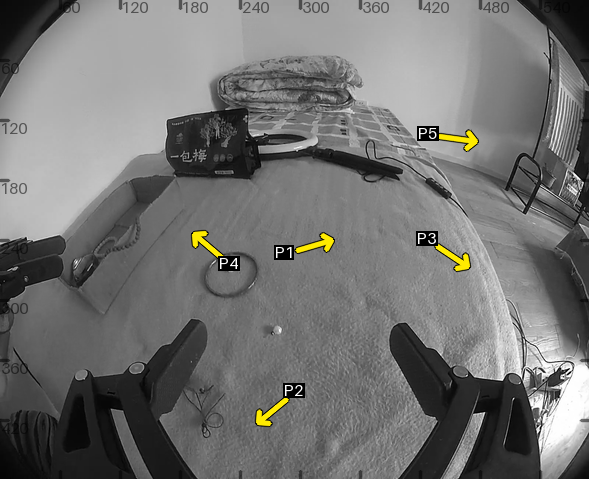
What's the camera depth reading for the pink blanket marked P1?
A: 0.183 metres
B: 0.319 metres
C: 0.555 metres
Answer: B
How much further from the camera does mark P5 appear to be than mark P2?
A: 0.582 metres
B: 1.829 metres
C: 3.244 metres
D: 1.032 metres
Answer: D
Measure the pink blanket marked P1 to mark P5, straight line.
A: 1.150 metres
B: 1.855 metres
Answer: B
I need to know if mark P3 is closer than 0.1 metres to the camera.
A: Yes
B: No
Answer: B
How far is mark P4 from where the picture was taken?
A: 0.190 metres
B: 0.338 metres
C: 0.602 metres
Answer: B
